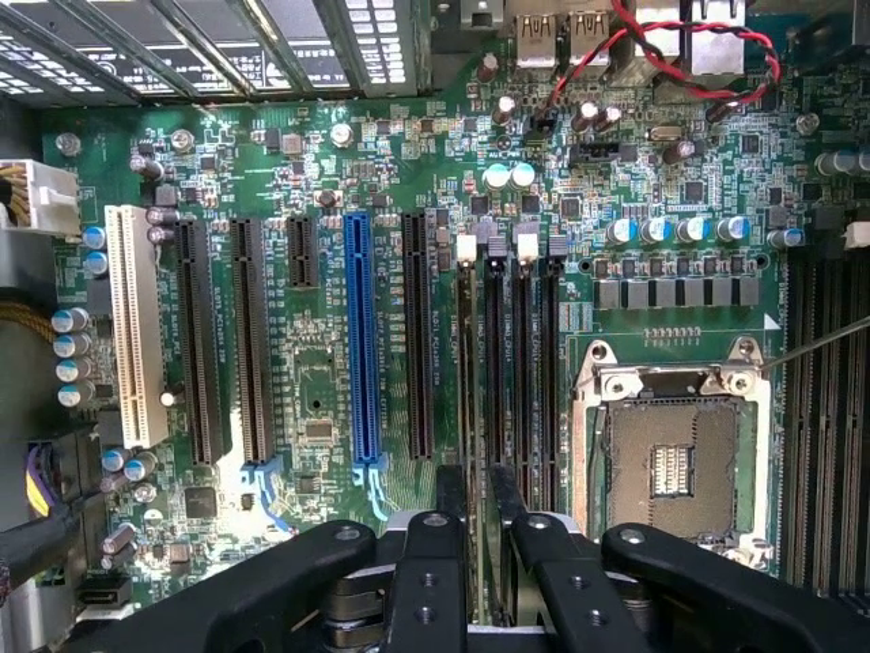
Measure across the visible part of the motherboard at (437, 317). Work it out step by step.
True span: about 27.3 cm
Opposite edges: (59, 337), (788, 299)
Span in the image = sqrt((788 - 59)^2 + (337 - 299)^2) = 730 px
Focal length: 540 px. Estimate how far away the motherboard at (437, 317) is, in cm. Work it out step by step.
Depth = focal length * true span / span in the image = 540 * 27.3 / 730 = 20.2 cm
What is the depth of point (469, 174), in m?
0.198
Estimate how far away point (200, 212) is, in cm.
19.9
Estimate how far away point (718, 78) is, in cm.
17.1
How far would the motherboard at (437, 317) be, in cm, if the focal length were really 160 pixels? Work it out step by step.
Depth = focal length * true span / span in the image = 160 * 27.3 / 730 = 6.0 cm
